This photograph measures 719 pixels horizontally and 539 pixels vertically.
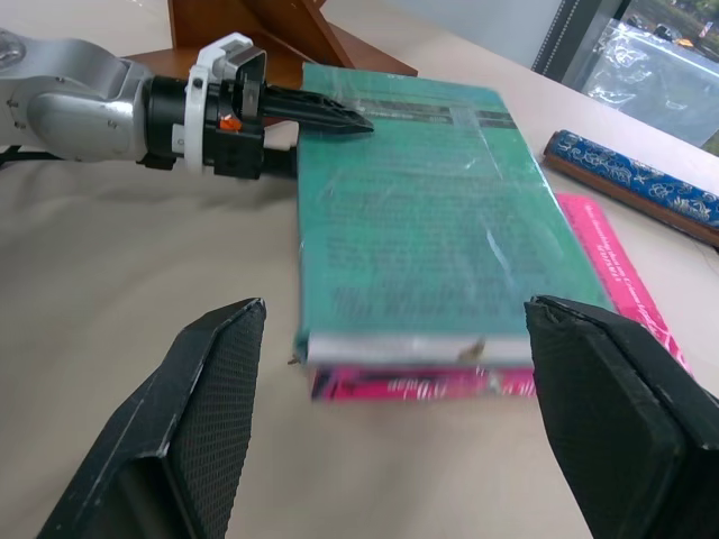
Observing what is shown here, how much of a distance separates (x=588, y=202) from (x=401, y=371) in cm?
25.3

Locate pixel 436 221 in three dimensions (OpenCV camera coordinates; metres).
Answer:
(0.044, -0.024, 0.233)

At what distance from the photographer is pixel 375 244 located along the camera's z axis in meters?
0.219

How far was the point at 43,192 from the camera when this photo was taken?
28.9 cm

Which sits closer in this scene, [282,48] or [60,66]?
[60,66]

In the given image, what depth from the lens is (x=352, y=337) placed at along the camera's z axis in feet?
0.608

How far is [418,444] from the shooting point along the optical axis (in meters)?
0.212

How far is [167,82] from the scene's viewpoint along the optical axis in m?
0.247

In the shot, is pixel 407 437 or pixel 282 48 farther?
pixel 282 48

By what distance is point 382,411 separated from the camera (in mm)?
220

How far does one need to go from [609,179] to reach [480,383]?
0.288 m

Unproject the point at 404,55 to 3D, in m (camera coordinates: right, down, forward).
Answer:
(0.066, -0.271, 0.560)

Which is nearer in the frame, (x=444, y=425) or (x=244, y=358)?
(x=244, y=358)

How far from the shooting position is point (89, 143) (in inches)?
9.46

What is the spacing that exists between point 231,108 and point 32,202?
0.151 metres

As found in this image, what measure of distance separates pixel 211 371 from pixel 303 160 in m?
0.209

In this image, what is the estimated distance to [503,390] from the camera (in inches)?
8.91

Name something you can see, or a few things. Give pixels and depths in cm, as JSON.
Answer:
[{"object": "book", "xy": [434, 212], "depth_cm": 23.7}]
